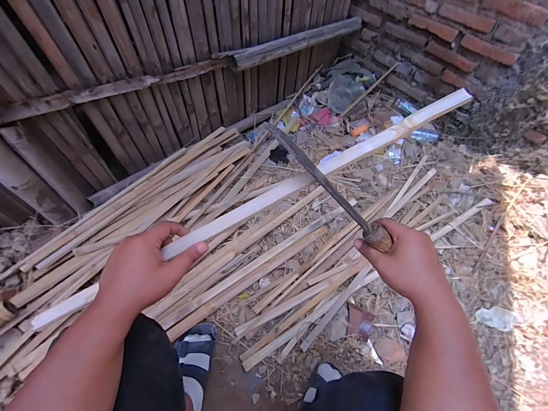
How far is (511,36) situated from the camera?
1.001 m

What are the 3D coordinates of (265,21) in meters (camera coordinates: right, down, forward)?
(-0.032, -0.713, 1.001)

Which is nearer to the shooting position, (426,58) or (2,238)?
(2,238)

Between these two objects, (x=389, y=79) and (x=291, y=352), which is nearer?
(x=291, y=352)

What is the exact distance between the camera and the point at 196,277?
2.634 feet

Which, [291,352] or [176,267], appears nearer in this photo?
[176,267]

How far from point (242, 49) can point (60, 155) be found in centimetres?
68.9

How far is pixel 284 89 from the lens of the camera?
4.375 feet

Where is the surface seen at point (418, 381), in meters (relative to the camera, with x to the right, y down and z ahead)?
(0.164, 0.200, 0.294)

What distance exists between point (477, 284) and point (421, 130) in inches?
29.85

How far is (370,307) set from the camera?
0.796m

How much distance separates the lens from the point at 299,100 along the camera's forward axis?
1.344 metres

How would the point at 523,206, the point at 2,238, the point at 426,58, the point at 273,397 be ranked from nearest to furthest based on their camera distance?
1. the point at 273,397
2. the point at 2,238
3. the point at 523,206
4. the point at 426,58

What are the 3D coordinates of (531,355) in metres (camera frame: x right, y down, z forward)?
(0.775, 0.451, 0.778)

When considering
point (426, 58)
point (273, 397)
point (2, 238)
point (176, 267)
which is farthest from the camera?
point (426, 58)

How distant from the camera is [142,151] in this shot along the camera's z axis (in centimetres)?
94.2

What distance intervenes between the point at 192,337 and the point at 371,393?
21.00 inches

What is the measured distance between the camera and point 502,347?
0.778 m

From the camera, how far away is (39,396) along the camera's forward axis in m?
0.249

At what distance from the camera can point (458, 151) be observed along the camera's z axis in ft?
4.106

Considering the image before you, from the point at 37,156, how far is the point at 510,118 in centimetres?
172.2

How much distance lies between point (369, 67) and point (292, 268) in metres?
1.277

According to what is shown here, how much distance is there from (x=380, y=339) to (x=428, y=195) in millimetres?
613
